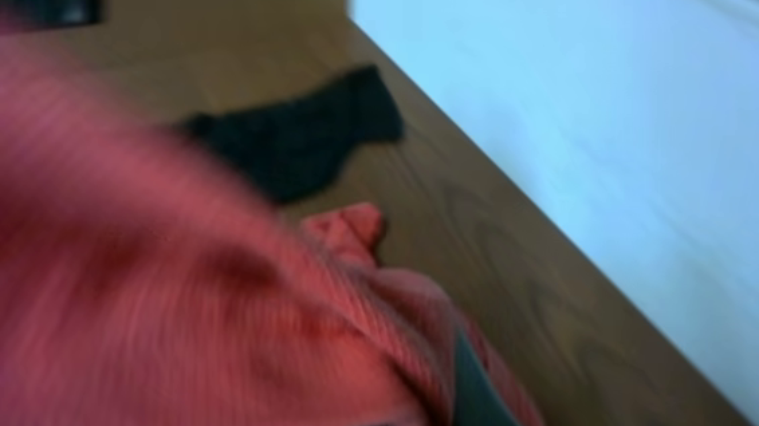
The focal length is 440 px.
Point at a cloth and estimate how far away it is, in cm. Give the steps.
Pixel: (287, 141)
Edges: (227, 162), (399, 113)
Apparent size = sqrt((399 - 227)^2 + (162 - 113)^2) = 179 px
Real size ≈ 29.3 cm
Depth = focal length * real size / apparent size = 440 * 29.3 / 179 = 72.0 cm
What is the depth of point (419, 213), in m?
0.635
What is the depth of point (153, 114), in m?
0.707
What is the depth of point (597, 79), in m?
0.502
